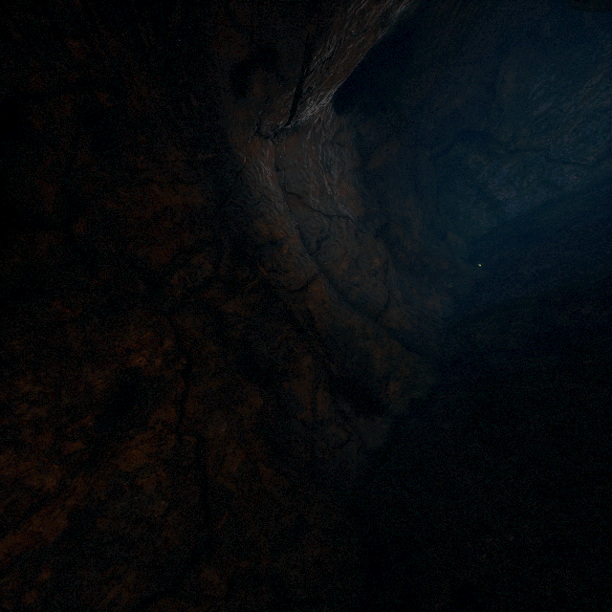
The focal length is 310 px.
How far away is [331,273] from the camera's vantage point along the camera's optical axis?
18.5ft

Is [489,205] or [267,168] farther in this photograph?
[489,205]

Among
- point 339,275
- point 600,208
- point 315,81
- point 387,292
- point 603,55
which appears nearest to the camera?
point 315,81

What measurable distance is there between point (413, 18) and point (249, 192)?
14.5ft

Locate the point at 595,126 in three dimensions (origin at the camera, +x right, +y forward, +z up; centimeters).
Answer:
(820, 867, 508)

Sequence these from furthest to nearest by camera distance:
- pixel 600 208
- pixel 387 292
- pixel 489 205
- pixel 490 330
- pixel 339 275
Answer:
pixel 489 205, pixel 600 208, pixel 387 292, pixel 339 275, pixel 490 330

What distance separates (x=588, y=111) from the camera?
8.67 m

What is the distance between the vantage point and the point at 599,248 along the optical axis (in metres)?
5.37

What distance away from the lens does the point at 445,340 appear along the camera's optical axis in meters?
5.30

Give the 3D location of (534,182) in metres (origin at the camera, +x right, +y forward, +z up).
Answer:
(7.53, 10.11, 4.09)

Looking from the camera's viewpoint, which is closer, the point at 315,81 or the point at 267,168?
the point at 315,81

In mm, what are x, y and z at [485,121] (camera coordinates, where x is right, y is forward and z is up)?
(5424, 9258, 5569)

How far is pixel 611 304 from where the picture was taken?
362 centimetres

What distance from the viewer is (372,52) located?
528cm

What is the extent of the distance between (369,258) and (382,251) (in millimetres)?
512

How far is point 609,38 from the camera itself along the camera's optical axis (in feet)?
25.5

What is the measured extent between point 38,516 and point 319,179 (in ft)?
19.2

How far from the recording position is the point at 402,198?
8.79 m

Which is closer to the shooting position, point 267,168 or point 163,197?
point 163,197

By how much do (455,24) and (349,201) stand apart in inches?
149

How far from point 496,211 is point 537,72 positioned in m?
4.00

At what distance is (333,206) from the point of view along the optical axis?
6.13 meters

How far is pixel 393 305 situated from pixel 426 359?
52.2 inches
